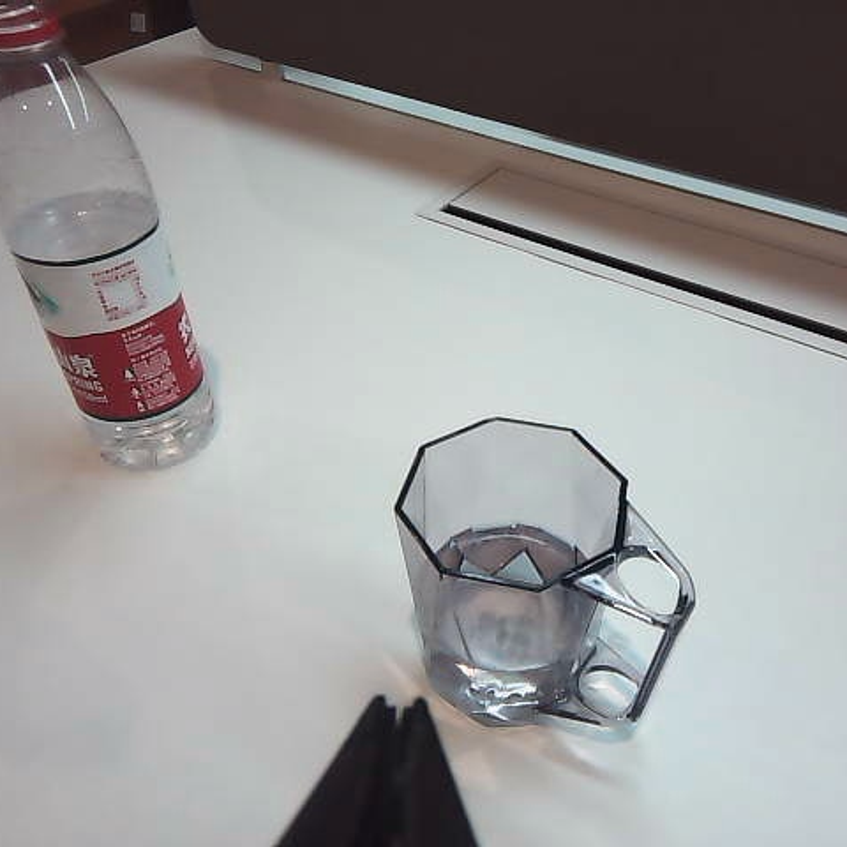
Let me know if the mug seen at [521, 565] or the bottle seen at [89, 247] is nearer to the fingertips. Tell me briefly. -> Closer one's the mug.
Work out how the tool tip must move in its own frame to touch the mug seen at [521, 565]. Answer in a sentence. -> Move the gripper 2.3 cm right, 13.7 cm down and 18.4 cm forward.
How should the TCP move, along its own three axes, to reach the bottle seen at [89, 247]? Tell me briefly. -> It's 15.8 cm left, 3.2 cm down and 25.8 cm forward.
